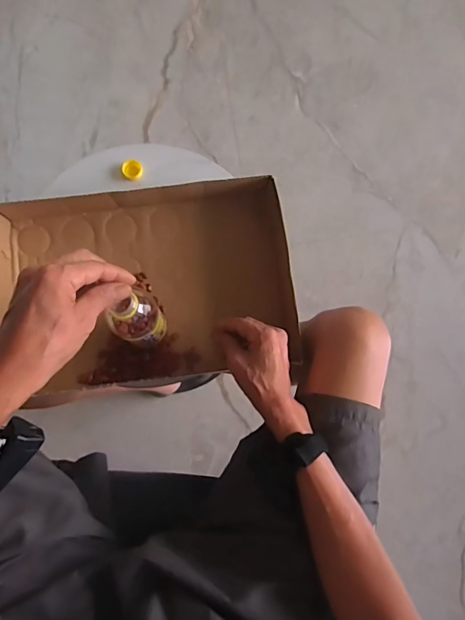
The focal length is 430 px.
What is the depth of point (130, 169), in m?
0.703
